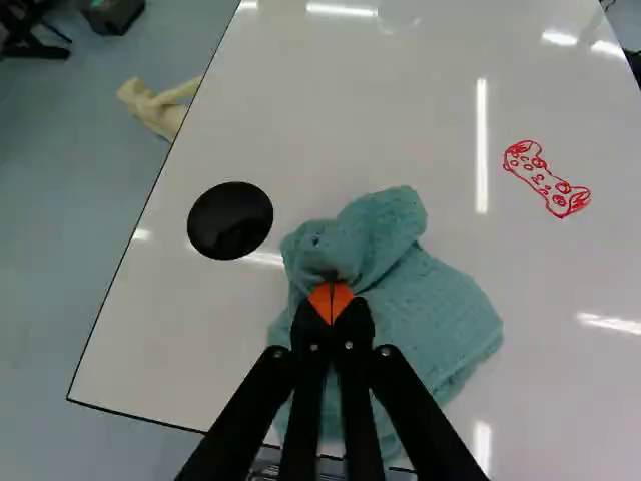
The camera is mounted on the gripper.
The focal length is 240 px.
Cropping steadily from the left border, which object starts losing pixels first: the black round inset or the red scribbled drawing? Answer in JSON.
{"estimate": "the black round inset"}
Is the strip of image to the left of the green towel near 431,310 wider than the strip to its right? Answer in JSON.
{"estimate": "yes"}
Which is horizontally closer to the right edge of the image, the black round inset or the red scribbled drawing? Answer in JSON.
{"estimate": "the red scribbled drawing"}
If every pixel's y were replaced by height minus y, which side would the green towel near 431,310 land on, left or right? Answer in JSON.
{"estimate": "right"}
